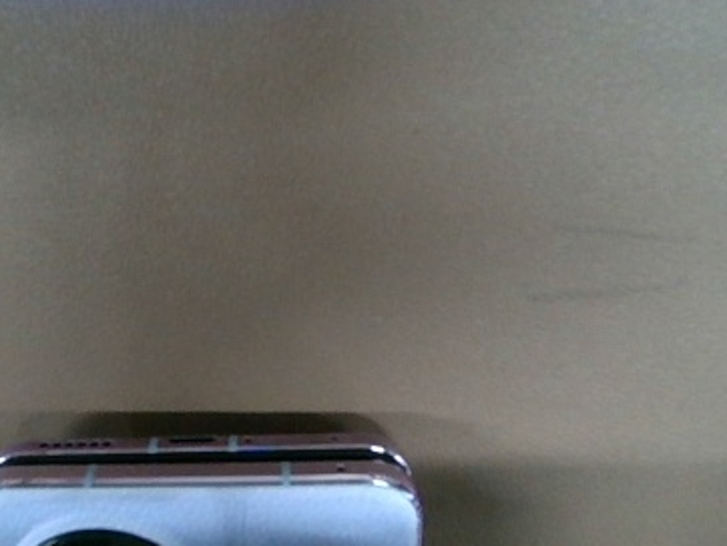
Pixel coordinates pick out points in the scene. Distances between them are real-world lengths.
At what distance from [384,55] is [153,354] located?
64 millimetres

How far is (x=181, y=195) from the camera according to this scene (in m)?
0.124

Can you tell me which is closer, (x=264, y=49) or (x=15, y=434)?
(x=264, y=49)

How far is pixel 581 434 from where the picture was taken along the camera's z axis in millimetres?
145

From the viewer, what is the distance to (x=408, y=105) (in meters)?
0.120

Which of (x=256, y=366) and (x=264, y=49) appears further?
(x=256, y=366)

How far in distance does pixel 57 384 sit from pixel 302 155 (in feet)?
0.205

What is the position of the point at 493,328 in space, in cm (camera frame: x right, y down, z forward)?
(2.2, 1.0, 13.6)

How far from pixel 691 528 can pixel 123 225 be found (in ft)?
0.395

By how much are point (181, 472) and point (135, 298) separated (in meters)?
0.031

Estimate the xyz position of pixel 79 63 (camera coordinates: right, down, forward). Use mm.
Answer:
(-43, -32, 115)

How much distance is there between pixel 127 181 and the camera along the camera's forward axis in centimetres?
12.2

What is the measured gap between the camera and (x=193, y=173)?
4.83 inches

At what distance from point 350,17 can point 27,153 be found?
0.180 ft

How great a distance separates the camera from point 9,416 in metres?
0.139

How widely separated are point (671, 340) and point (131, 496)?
0.306ft

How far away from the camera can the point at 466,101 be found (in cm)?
12.0

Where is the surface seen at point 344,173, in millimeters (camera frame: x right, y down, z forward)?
(-3, -16, 124)

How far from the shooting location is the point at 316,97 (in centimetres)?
11.9

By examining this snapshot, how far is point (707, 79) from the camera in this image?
0.395 ft
